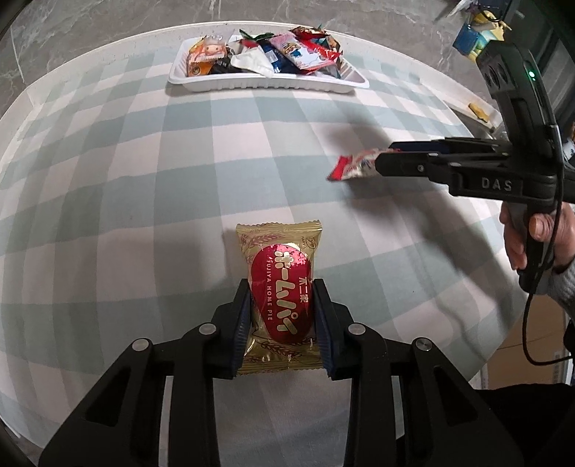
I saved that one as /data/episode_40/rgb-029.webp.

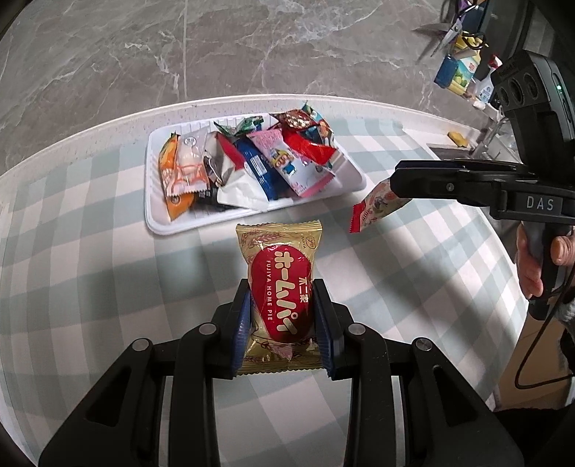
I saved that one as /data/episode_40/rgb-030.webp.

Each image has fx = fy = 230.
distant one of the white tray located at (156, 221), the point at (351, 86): point at (351, 86)
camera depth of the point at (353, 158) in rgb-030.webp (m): 0.42
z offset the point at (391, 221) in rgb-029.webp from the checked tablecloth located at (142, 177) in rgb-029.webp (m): 0.04
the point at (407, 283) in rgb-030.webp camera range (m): 0.28
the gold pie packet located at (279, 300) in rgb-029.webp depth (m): 0.10
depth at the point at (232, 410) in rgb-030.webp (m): 0.16
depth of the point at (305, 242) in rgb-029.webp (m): 0.12
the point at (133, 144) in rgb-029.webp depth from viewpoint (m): 0.20
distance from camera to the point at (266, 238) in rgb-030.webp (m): 0.12
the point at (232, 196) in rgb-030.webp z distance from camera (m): 0.25
